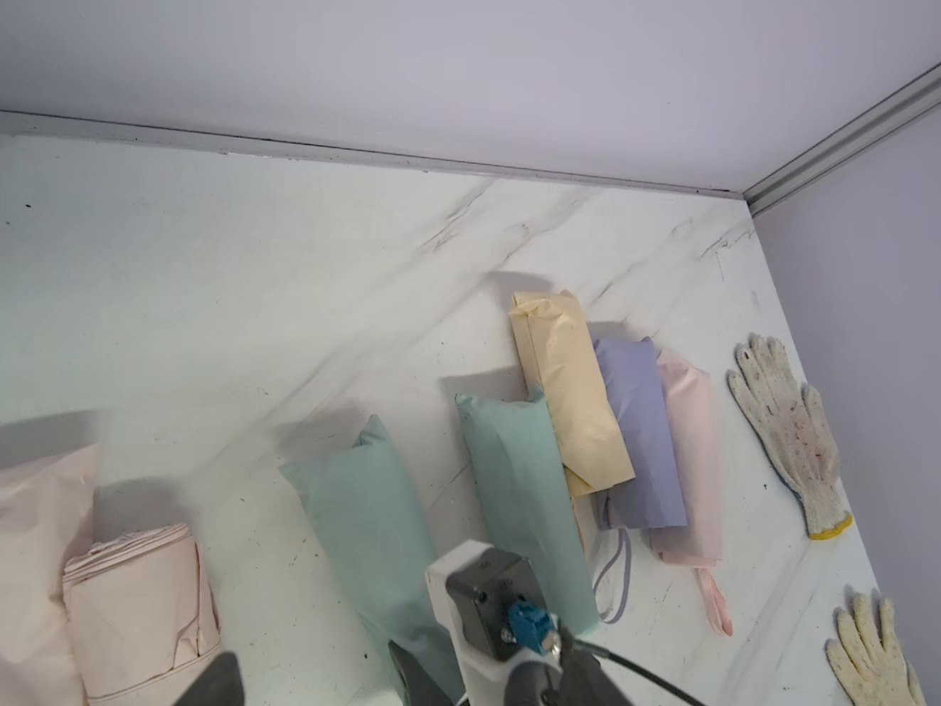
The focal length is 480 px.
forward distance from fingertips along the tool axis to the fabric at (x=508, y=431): 250 millimeters
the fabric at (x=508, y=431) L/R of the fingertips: right
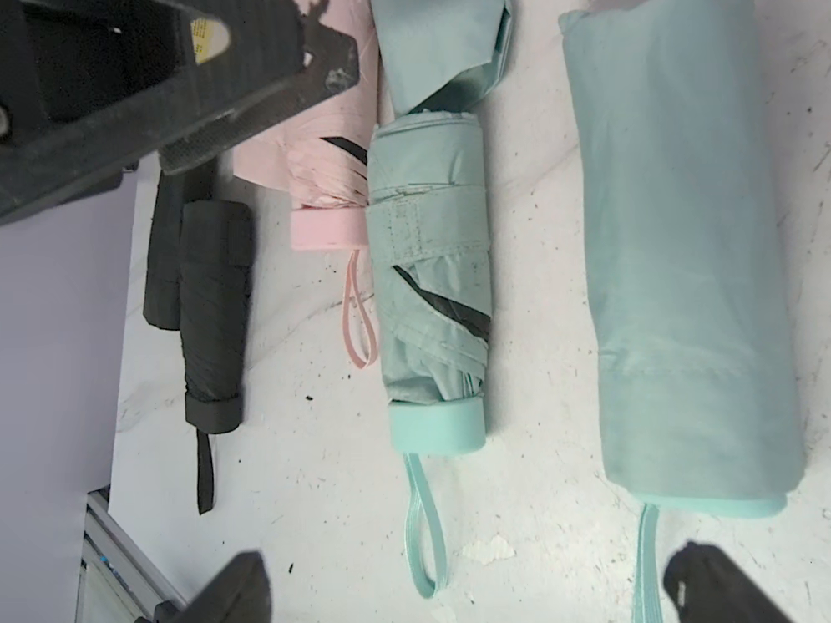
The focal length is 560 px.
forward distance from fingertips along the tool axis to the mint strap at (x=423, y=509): 159 millimeters
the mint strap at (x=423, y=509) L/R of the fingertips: left
